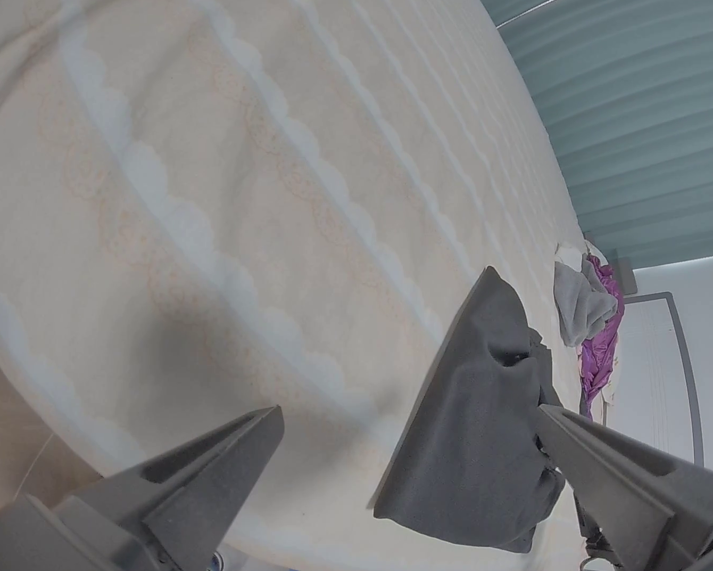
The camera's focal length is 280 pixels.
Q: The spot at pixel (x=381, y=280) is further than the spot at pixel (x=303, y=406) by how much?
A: Depth difference is 43 millimeters.
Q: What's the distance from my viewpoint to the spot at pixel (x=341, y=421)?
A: Approximately 128 millimeters.
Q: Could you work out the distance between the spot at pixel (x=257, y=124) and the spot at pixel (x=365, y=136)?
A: Roughly 76 millimeters.
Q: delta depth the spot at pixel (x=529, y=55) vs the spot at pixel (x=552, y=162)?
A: I'd say 140 millimeters.
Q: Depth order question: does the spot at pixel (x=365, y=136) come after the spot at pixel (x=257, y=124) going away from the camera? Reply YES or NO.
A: YES
